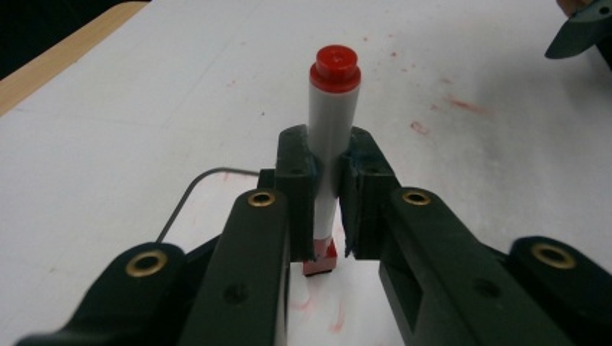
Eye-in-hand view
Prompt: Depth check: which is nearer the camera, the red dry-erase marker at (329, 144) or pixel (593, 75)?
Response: The red dry-erase marker at (329, 144).

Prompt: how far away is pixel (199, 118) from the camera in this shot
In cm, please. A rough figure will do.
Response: 25 cm.

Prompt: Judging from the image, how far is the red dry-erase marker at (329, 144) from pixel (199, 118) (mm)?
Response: 202 mm.

